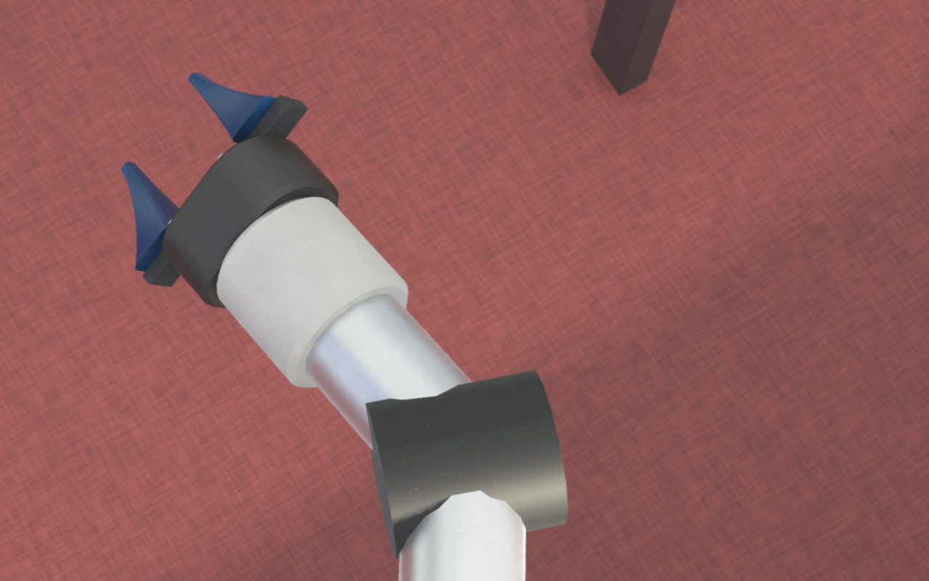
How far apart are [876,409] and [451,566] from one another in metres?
1.191

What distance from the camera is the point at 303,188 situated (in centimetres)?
78.3

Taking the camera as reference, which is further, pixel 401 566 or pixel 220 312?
pixel 220 312

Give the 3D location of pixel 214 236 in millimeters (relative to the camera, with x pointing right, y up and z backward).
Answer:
(-98, 21, -783)

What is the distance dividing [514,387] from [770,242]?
3.860ft

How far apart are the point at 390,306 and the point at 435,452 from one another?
0.071m

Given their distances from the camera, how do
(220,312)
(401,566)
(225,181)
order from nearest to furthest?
(401,566) < (225,181) < (220,312)

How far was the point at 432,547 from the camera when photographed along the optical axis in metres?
0.716

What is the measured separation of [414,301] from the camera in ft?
6.047

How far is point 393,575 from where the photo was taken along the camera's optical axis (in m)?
1.767

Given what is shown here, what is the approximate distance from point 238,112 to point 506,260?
1.069 meters

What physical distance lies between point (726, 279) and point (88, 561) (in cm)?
63.7

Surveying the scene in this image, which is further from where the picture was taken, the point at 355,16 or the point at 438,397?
the point at 355,16

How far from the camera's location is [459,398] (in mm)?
735

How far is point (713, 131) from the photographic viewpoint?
1.910m

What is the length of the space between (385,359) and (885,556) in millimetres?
1146

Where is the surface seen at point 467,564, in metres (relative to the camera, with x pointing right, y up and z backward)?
(0.001, -0.098, -0.711)

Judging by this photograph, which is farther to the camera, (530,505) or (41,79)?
(41,79)

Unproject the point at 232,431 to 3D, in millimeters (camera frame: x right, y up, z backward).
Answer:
(-209, -127, -1797)

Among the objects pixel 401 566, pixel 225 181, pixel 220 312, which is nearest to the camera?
pixel 401 566

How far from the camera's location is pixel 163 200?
2.720 feet

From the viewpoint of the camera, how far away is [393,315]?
0.761 m

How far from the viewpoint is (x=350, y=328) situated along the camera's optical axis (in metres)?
0.756
